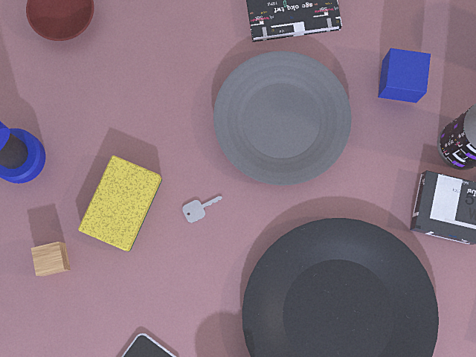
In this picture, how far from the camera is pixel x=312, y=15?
96.3 centimeters
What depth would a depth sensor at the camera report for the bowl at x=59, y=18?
97.5 centimeters
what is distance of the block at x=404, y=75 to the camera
91.3 centimeters
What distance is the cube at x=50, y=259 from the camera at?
89.1 centimeters
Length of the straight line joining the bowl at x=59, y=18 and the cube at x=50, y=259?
33.9 centimeters
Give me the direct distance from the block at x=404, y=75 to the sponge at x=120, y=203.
40.8 centimeters
